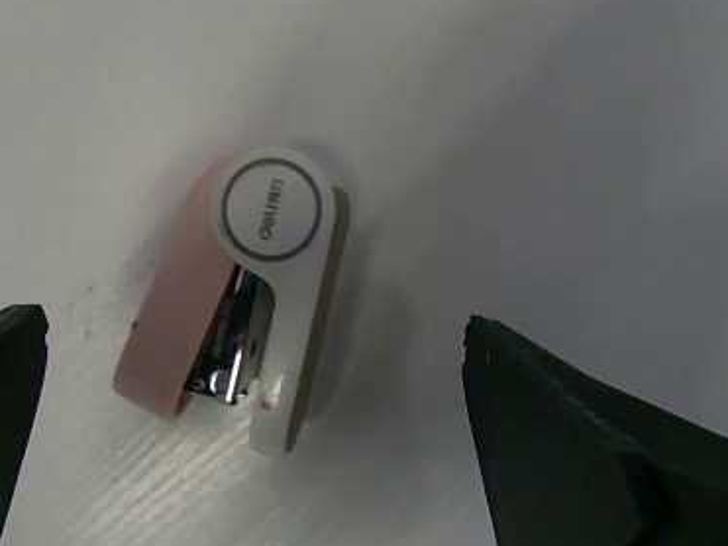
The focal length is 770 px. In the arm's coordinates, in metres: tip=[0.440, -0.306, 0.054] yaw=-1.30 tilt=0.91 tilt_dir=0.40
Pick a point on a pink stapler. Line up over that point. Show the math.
Pink stapler: pixel (234, 309)
Spot straight below the gripper: (261, 327)
Offset right in the picture ≈ -0.006 m
Offset up in the picture ≈ 0.003 m
Picture right, in the arm's axes = (cos(yaw), sin(yaw)) = (cos(-1.30), sin(-1.30)) = (0.267, -0.964)
Picture up, in the arm's axes = (-sin(yaw), cos(yaw)) = (0.964, 0.267)
Move = offset right * picture right + offset up * picture up = -0.006 * (0.267, -0.964) + 0.003 * (0.964, 0.267) = (0.001, 0.007) m
Goal = tip + move = (0.440, -0.306) + (0.001, 0.007) = (0.441, -0.299) m
Length of the move = sqrt(0.001^2 + 0.007^2) = 0.007 m
Lined up before the move (within 0.02 m)? 0.007 < 0.02, so yes
